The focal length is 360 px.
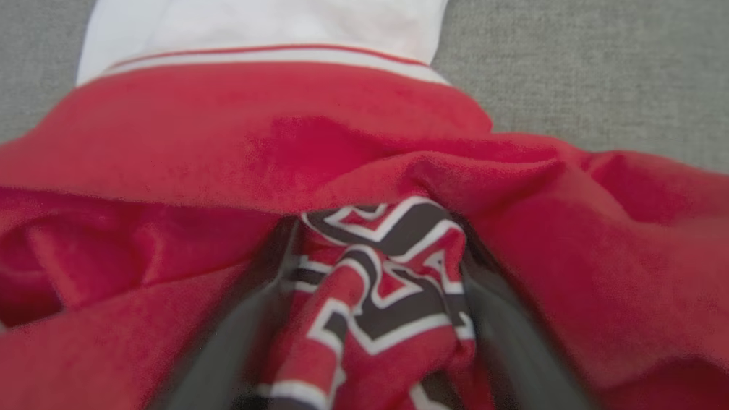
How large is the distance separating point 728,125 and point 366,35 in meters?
0.100

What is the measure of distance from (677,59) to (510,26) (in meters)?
0.044

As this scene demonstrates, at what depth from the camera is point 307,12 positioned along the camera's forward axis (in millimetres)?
109

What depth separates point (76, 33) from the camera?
0.391ft

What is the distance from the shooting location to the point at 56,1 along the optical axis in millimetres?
123

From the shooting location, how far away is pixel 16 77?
123 millimetres

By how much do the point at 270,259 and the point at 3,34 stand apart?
151mm

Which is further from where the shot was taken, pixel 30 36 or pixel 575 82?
pixel 30 36

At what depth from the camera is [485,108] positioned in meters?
0.096

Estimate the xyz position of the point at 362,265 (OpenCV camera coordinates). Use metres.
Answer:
(0.000, 0.015, 0.087)

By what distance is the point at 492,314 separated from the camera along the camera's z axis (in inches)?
2.94

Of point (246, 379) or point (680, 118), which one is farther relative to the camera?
point (680, 118)

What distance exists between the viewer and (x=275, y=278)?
3.03 inches

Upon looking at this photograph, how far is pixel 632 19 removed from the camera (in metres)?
0.092

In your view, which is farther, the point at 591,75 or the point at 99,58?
the point at 99,58

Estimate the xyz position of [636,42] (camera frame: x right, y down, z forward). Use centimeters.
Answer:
(7.2, -4.3, 9.1)

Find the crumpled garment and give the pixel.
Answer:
(359,147)

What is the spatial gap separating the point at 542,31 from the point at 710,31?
1.72 inches
